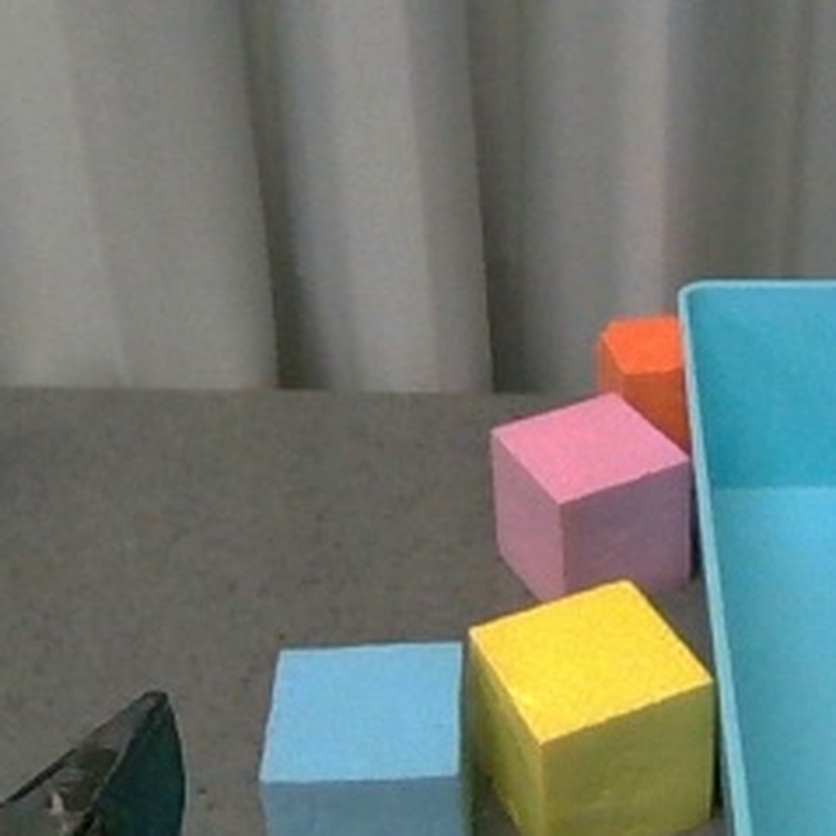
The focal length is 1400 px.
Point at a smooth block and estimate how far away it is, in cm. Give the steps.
Position in the image: (365, 778)
Endpoints: (264, 786), (463, 775)
Span in the image = √((463 − 264)² + (786 − 775)²) = 199 px
True span ≈ 5.8 cm
Distance = focal length × true span / span in the image = 1400 × 5.8 / 199 = 40.8 cm
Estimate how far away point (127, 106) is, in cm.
63.8
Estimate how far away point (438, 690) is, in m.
0.44
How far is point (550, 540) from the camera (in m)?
0.54
